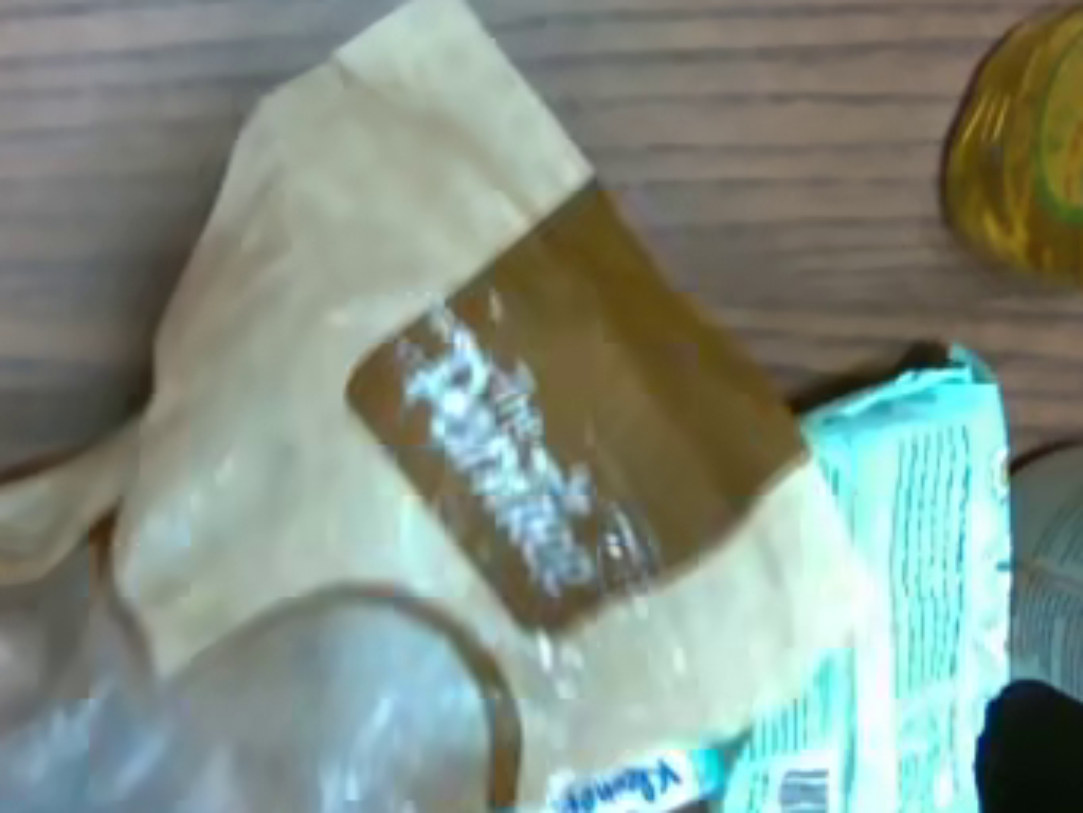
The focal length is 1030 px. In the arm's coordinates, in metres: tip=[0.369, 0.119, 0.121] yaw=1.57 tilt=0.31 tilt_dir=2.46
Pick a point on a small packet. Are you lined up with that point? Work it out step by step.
Small packet: pixel (852, 766)
Spot straight below the gripper: (393, 477)
Offset right in the picture ≈ 0.103 m
Offset up in the picture ≈ -0.079 m
Picture right, in the arm's axes = (cos(yaw), sin(yaw)) = (cos(1.57), sin(1.57)) = (0.001, 1.000)
Picture up, in the arm's axes = (-sin(yaw), cos(yaw)) = (-1.000, 0.001)
Move = offset right × picture right + offset up × picture up = 0.103 × (0.001, 1.000) + (-0.079) × (-1.000, 0.001) = (0.079, 0.103) m
New position = tip + move = (0.369, 0.119) + (0.079, 0.103) = (0.448, 0.222) m
Length of the move = √(0.079² + 0.103²) = 0.130 m
Lined up (within 0.02 m)? 0.130 ≥ 0.02, so no
